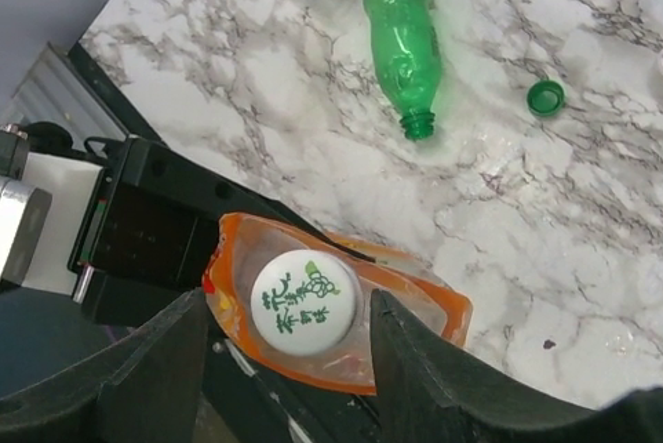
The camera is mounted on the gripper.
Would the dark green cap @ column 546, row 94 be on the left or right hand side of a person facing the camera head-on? Left.
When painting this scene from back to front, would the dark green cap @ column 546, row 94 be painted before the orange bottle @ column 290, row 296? Yes.
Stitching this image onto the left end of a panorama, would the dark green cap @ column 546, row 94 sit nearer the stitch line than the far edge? Yes.
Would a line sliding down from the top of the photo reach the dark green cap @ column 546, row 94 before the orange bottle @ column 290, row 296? Yes.
